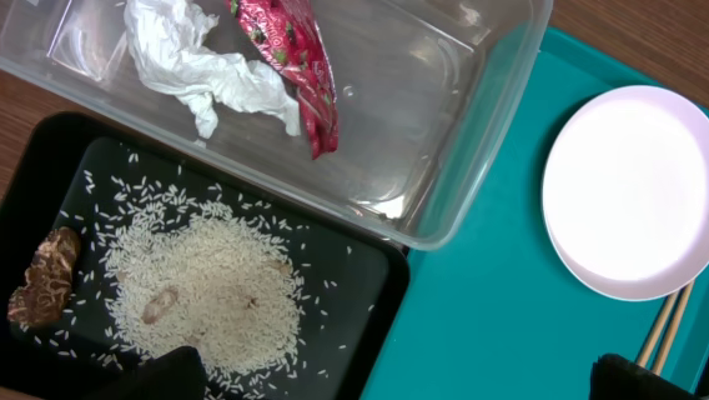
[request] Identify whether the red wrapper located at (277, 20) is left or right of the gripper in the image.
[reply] Left
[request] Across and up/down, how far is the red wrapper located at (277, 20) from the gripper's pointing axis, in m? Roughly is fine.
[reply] Left: 0.09 m and up: 0.08 m
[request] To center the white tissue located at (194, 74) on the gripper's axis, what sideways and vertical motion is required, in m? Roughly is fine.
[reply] Left: 0.14 m and up: 0.04 m
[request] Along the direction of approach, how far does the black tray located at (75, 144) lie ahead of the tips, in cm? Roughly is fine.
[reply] About 22 cm
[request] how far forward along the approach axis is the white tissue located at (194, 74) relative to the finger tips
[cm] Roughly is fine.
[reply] About 22 cm
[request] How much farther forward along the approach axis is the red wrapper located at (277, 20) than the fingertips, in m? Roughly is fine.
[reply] About 0.24 m
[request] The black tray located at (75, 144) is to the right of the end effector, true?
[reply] No
